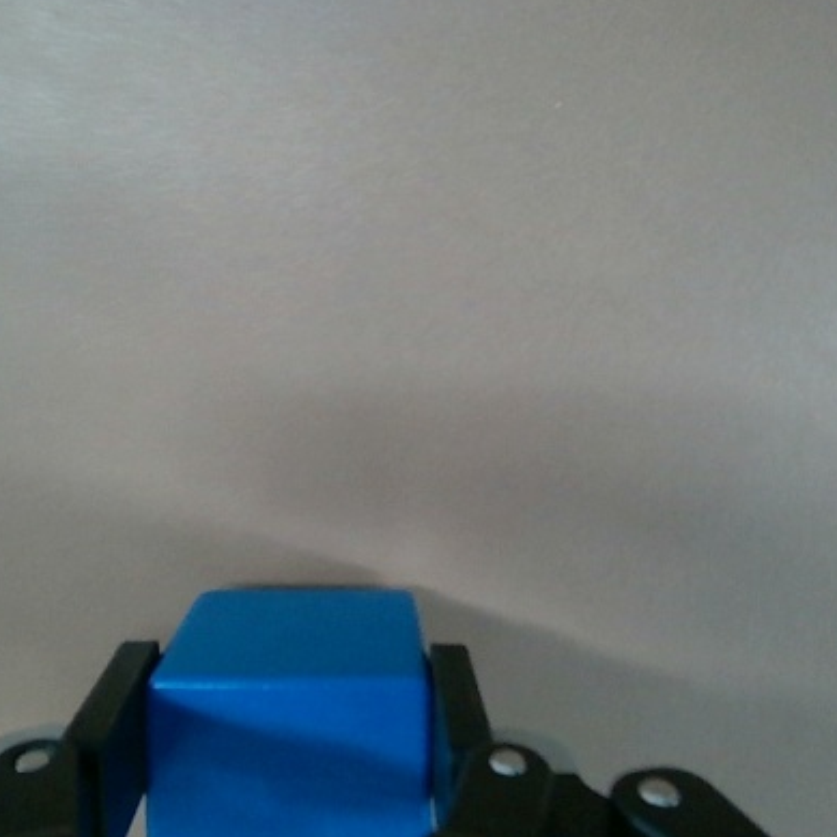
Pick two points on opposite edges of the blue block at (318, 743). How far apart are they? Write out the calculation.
Actual span ≈ 5.4 cm
Edges: (147, 743), (485, 743)
Span in pixels = 485 - 147 = 338 px
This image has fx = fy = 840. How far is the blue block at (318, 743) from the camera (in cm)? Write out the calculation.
Depth = focal length * actual span / span in pixels = 840 * 5.4 / 338 = 13.4 cm
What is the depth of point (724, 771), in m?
0.194
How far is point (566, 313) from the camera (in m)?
0.181
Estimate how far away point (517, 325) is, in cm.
18.2
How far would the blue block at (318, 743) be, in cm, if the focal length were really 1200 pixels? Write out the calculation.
Depth = focal length * actual span / span in pixels = 1200 * 5.4 / 338 = 19.2 cm
